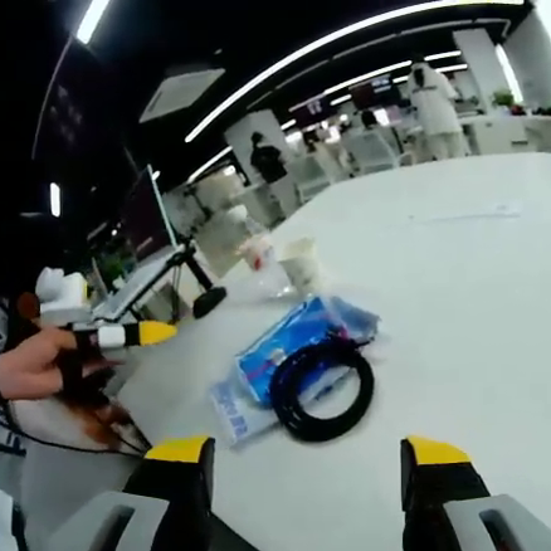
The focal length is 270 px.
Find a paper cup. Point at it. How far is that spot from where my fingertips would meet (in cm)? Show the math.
Where the fingertips would meet: at (323, 422), depth ≈ 12.8 cm
Paper cup: at (297, 258), depth ≈ 37.5 cm
Ahead = object depth − fingertip depth = 37.5 − 12.8 = 24.7 cm
Right of the fingertips ≈ -1.6 cm
Down from the fingertips ≈ -13.5 cm
Distance = √(ahead² + right² + down²) = √(24.7² + (-1.6)² + (-13.5)²) = 28.2 cm
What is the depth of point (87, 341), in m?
0.23
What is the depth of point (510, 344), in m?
0.20
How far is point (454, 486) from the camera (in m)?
0.06
